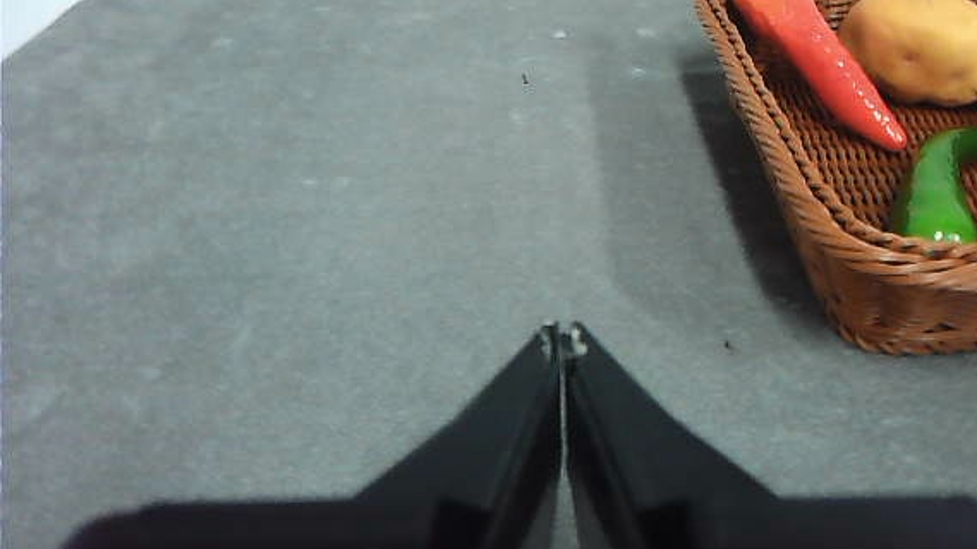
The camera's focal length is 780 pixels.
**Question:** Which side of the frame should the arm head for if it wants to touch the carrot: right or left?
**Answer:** Right.

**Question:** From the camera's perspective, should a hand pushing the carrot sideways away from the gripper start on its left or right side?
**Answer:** Left.

